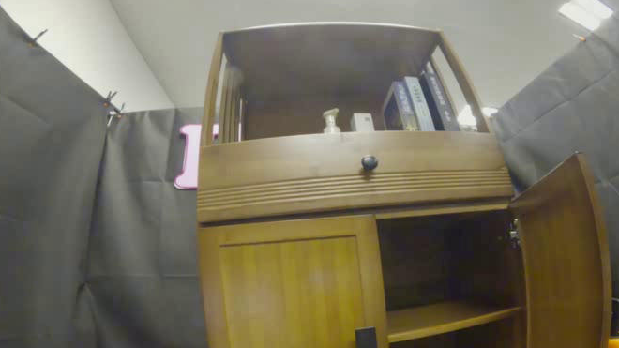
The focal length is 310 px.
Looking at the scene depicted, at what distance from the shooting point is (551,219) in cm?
37.0

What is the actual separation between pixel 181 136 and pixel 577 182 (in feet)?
4.57

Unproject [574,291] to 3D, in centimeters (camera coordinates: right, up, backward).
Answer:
(39.4, -16.7, -28.1)

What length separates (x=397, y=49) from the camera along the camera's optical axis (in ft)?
2.83

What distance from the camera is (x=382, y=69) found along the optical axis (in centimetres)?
93.8

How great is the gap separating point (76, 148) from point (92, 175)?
15.0 cm

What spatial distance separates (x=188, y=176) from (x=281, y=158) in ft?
2.60

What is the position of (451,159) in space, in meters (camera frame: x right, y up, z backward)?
(0.269, 0.041, -0.531)

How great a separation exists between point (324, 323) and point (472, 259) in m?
0.45

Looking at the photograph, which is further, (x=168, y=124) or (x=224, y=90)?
(x=168, y=124)

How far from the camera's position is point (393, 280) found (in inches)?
29.48

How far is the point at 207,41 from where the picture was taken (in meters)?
2.15

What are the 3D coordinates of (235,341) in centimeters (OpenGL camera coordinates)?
(-11.9, -28.7, -38.5)

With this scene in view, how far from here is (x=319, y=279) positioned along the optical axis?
0.43m

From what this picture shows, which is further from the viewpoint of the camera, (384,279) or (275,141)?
(384,279)

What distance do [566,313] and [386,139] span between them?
0.47 m

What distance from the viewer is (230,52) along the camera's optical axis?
849 mm

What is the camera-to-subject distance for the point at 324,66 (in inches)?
36.41

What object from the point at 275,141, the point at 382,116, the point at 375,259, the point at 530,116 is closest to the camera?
the point at 375,259

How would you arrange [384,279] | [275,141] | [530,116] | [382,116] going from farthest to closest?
[530,116], [382,116], [384,279], [275,141]

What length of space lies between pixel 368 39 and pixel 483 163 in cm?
56.5

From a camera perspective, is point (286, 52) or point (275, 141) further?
point (286, 52)

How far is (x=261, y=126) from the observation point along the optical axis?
1020 mm
